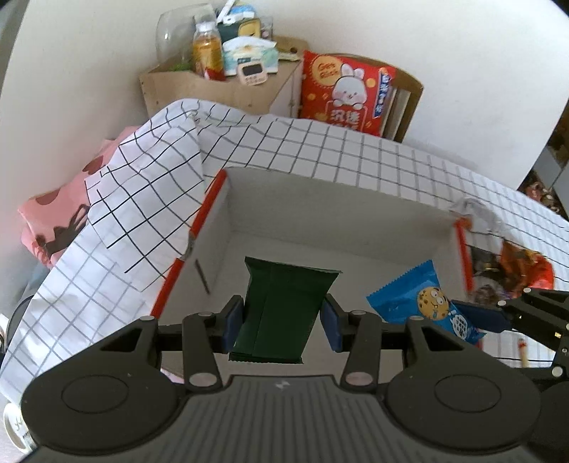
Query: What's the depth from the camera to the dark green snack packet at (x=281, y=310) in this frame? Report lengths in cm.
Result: Around 13.9 cm
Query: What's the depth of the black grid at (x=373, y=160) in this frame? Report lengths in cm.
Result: Around 48.0 cm
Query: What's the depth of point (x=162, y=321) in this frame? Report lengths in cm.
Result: Around 18.8 cm
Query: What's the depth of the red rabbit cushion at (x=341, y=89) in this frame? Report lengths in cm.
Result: Around 86.2 cm
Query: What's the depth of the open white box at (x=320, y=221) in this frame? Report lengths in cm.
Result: Around 31.8 cm
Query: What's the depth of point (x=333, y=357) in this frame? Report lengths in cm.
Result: Around 26.9 cm
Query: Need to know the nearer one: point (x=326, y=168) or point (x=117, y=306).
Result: Point (x=117, y=306)
